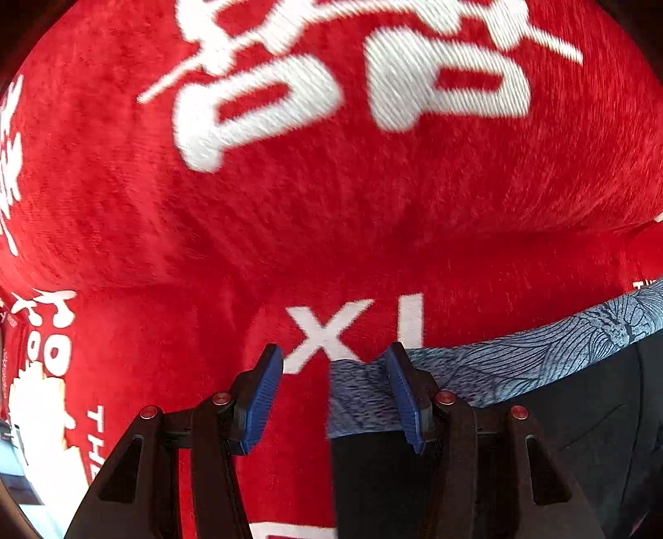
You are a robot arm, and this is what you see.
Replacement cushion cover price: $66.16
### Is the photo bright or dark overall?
Bright and well lit

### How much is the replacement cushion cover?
$66.16

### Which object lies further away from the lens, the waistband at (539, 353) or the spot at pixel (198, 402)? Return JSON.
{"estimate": "spot at pixel (198, 402)"}

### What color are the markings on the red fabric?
White

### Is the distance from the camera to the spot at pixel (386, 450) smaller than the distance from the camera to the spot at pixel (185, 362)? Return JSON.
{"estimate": true}

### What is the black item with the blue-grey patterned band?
It looks like a piece of clothing with a patterned waistband.

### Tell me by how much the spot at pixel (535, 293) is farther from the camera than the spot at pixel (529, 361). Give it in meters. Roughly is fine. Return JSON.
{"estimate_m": 0.04}

